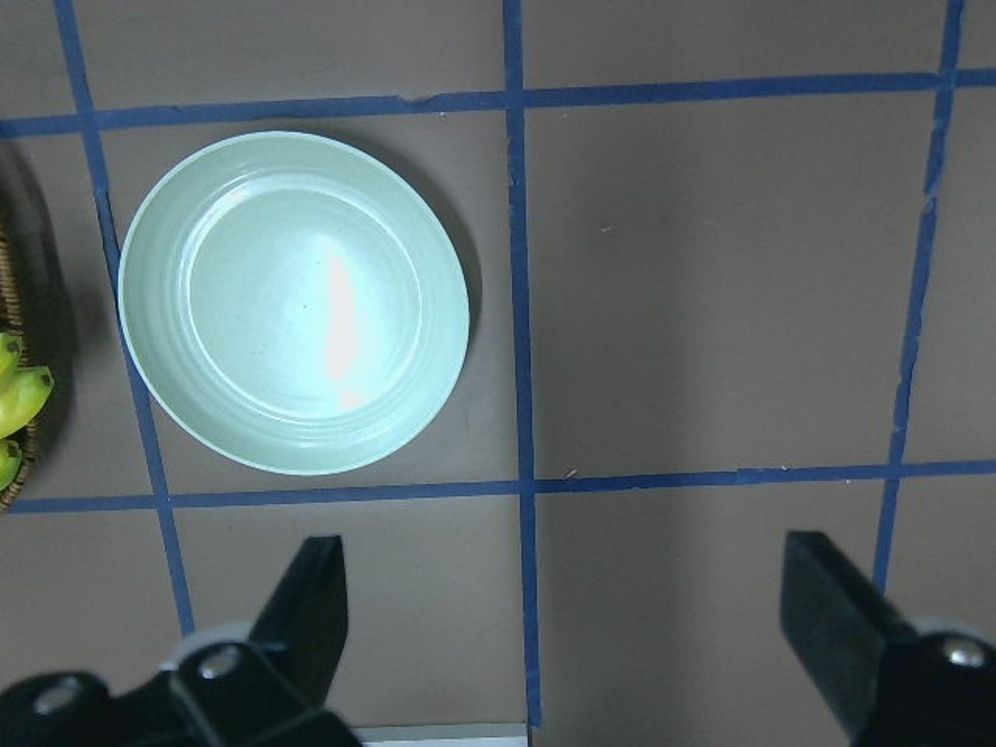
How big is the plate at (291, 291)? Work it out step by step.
True size ≈ 19.8 cm
Edge pixels: (165, 176), (419, 430)
Apparent size = √((419 - 165)² + (430 - 176)²) = 359 px
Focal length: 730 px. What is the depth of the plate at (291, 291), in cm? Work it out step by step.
Distance from the camera = focal length · true size / apparent size = 730 · 19.8 / 359 = 40.3 cm
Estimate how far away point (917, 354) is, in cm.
44.9
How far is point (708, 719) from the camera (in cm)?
53.4
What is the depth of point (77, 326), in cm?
44.1
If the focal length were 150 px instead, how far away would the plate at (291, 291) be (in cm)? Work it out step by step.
Distance from the camera = focal length · true size / apparent size = 150 · 19.8 / 359 = 8.3 cm
